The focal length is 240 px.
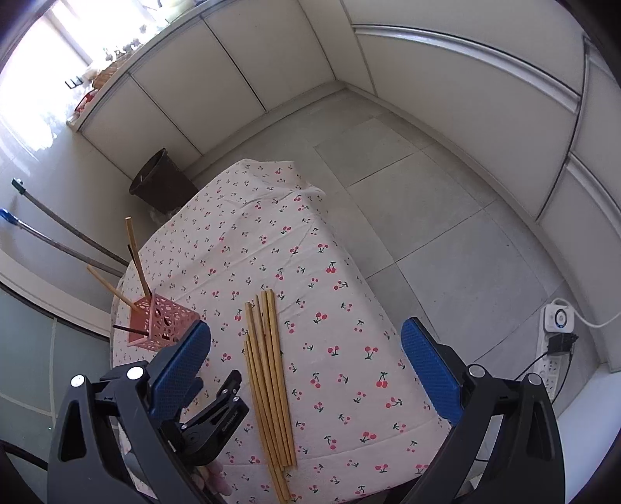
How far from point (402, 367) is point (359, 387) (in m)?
0.051

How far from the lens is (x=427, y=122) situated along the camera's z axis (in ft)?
1.917

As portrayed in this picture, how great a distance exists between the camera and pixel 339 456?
191mm

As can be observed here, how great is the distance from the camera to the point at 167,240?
0.506 metres

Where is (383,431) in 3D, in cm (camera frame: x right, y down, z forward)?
(8.0, 18.3, 19.0)

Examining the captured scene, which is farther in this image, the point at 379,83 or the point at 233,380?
the point at 379,83

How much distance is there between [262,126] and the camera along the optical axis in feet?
3.617

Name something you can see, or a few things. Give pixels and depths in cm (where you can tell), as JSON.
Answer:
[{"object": "chopsticks", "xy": [272, 372], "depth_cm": 26.7}, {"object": "plug", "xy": [559, 341]}, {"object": "dark bin", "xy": [159, 186], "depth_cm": 86.3}, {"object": "holder", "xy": [163, 326], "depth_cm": 28.2}]

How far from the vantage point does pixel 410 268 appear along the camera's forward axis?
525 mm

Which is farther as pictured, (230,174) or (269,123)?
(269,123)

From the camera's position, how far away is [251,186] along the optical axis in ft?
1.470

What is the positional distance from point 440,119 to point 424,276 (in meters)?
0.440

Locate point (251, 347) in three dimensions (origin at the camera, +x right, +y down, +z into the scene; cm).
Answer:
(-7.3, 12.2, 29.9)

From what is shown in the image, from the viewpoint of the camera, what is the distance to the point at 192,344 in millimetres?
87

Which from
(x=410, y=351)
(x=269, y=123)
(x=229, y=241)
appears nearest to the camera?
(x=410, y=351)

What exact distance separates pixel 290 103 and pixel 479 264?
3.632 feet

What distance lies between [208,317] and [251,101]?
3.448ft

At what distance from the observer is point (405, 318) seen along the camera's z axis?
480 mm
